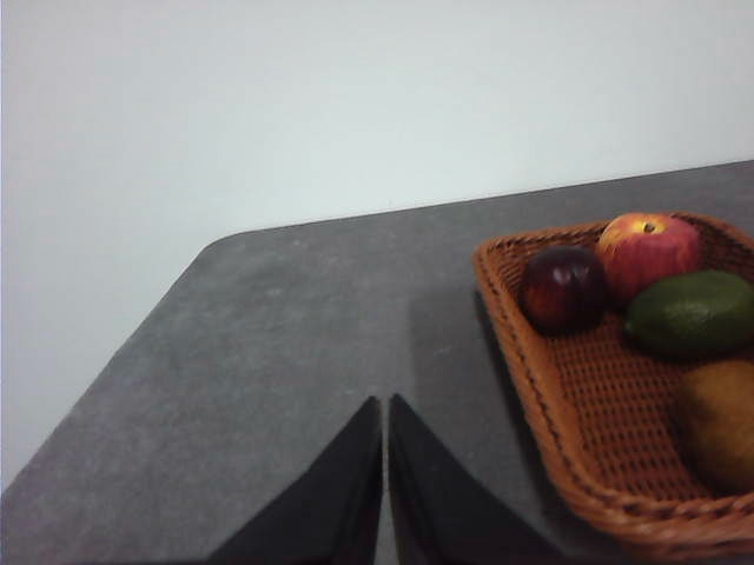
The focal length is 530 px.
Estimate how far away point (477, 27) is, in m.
0.650
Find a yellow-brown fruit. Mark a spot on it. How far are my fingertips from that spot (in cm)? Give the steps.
Where the fingertips would meet: at (390, 411), depth ≈ 12.3 cm
Yellow-brown fruit: at (718, 421), depth ≈ 25.0 cm
Ahead = object depth - fingertip depth = 25.0 - 12.3 = 12.7 cm
Right of the fingertips ≈ 15.3 cm
Down from the fingertips ≈ 3.5 cm
Total distance = sqrt(ahead^2 + right^2 + down^2) = sqrt(12.7^2 + 15.3^2 + 3.5^2) = 20.2 cm
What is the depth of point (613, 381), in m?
0.345
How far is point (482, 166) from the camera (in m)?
0.724
